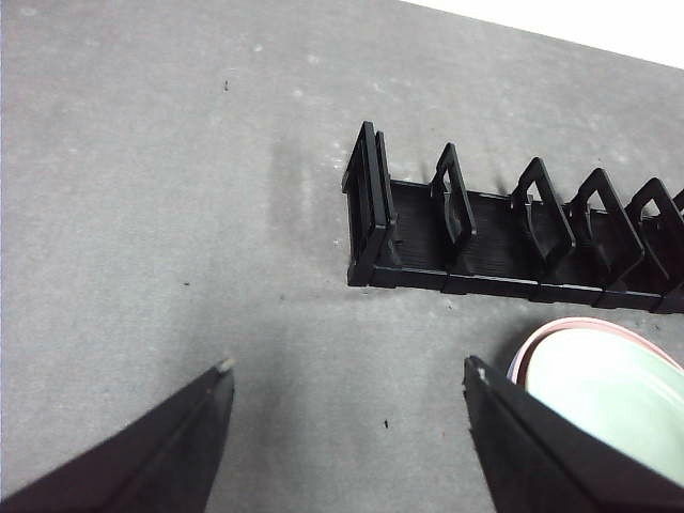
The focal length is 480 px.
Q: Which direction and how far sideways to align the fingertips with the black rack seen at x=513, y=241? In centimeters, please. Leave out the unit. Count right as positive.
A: +15.5
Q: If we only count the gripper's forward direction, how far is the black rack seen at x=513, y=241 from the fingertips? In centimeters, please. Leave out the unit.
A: 33.7
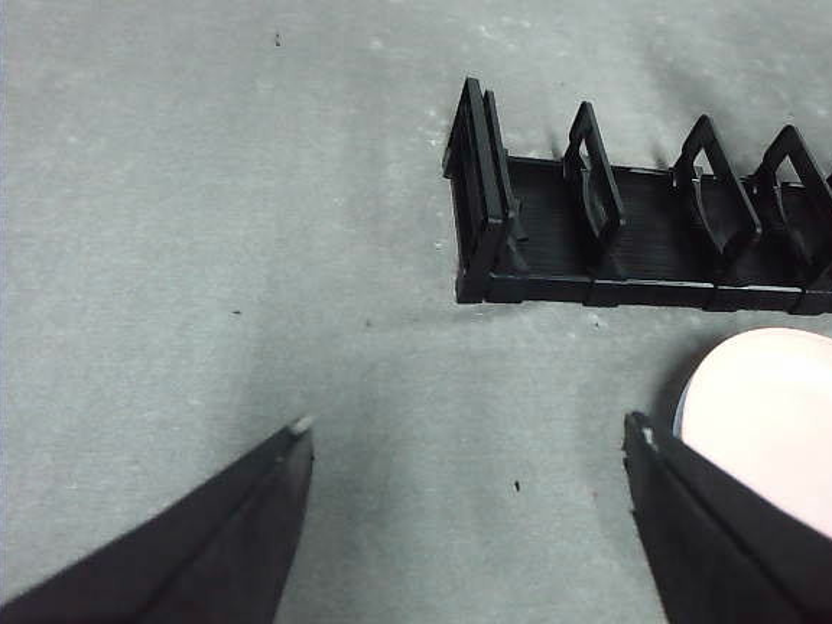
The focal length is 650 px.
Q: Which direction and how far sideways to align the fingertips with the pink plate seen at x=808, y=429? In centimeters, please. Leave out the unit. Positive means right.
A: +20.2
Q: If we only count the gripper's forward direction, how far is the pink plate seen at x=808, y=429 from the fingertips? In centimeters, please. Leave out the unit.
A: 23.4
